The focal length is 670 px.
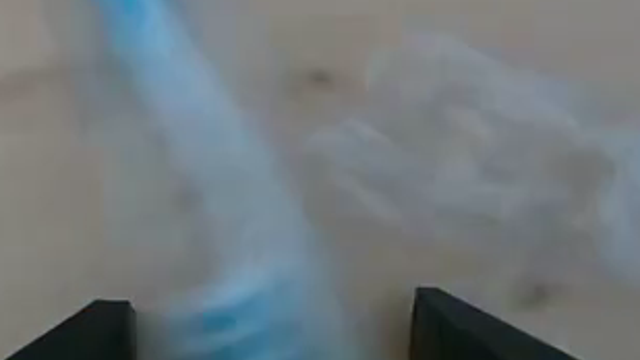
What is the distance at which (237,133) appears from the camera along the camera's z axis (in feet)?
0.371

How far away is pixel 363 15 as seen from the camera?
12.1 centimetres

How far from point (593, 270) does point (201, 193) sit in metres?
0.066

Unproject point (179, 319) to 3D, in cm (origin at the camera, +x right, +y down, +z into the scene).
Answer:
(-2.3, 2.3, 10.6)

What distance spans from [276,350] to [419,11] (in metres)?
0.064

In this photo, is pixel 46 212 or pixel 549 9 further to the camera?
pixel 549 9

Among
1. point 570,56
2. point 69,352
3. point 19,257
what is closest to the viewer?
point 69,352

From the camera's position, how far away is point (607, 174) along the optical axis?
0.400ft

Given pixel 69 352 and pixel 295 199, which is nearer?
pixel 69 352

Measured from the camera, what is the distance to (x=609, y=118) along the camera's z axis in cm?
12.4

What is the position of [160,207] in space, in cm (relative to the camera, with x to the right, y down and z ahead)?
(-2.6, 0.5, 10.8)

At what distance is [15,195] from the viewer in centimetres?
10.5

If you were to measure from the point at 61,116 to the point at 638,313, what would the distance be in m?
0.101

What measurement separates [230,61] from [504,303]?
2.39 inches

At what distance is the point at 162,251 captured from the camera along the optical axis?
0.107 m

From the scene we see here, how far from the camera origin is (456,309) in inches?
3.92

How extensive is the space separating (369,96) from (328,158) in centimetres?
1.3

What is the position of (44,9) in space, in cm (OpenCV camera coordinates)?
(-4.8, -3.0, 11.2)

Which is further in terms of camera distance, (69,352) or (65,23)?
(65,23)

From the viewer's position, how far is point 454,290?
0.114 m

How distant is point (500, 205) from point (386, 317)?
0.027m

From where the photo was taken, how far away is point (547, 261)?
11.8 centimetres

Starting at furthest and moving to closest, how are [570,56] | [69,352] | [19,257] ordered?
[570,56]
[19,257]
[69,352]
